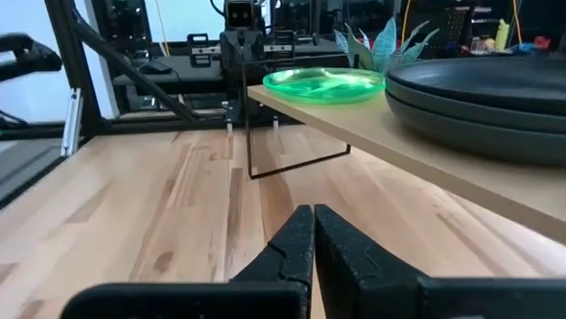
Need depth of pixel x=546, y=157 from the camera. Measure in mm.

about 164 mm

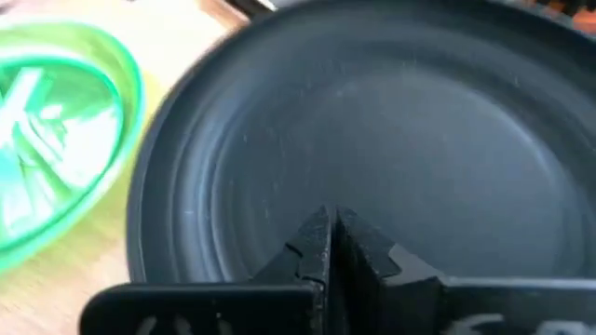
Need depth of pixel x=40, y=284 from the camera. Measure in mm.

about 124 mm

